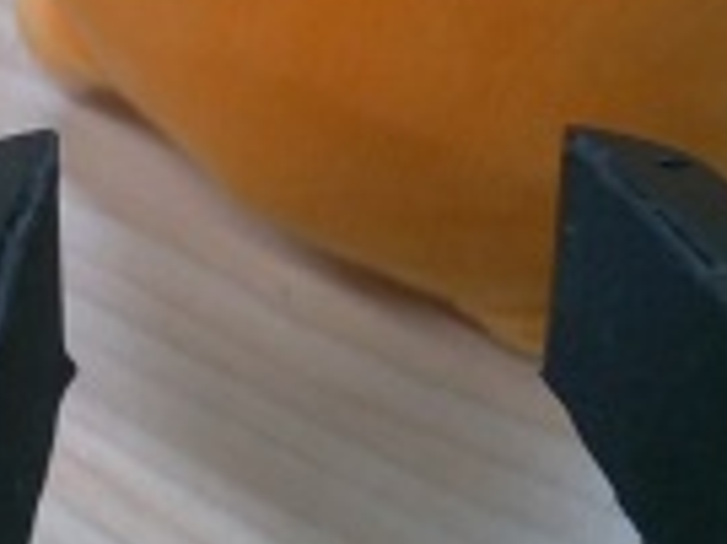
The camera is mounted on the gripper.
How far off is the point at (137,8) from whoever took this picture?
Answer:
148 mm.
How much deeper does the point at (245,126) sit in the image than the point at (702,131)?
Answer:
28 mm.
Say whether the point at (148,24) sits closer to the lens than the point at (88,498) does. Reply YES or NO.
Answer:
YES.
